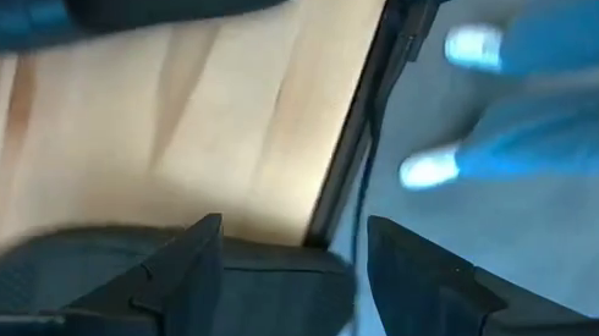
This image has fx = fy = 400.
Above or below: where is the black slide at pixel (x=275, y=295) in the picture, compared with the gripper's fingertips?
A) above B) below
B)
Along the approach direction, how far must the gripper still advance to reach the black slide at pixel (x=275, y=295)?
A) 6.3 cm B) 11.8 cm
B)
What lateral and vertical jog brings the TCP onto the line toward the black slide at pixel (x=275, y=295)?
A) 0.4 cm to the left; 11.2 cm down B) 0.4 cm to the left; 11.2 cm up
A)
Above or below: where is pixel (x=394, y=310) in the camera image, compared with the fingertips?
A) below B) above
A)
